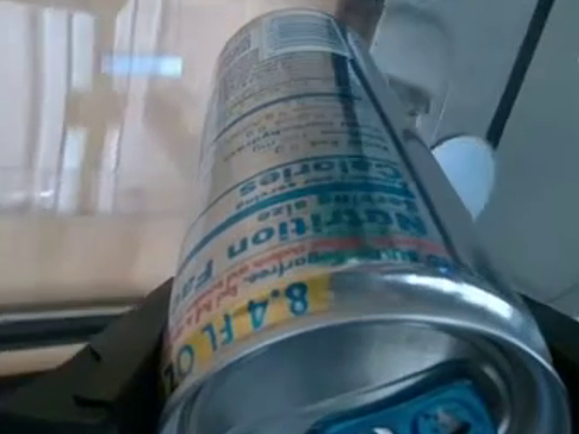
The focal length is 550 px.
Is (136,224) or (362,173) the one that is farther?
(136,224)

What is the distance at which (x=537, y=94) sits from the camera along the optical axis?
5.987 feet

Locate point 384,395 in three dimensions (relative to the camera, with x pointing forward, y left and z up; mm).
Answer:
(72, -12, -23)

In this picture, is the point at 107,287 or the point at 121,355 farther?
the point at 107,287

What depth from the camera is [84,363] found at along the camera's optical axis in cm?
7.0

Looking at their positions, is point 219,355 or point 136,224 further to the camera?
point 136,224

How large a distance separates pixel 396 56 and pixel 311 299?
342 mm

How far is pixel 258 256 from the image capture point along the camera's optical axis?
0.242 ft

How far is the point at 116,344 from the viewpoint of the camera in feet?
0.248

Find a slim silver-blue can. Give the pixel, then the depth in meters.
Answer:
[314,233], 0.074 meters

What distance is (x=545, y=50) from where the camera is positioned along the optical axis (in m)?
1.753

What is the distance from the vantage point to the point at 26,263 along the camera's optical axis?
33.1cm

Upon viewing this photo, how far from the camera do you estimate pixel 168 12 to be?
0.988ft

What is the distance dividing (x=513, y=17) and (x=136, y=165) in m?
1.588

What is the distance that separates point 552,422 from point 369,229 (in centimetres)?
3.6

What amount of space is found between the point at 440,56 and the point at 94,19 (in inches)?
9.38

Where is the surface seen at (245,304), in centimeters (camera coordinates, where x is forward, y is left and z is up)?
(6.9, 0.6, -1.1)

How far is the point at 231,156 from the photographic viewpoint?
0.326 feet
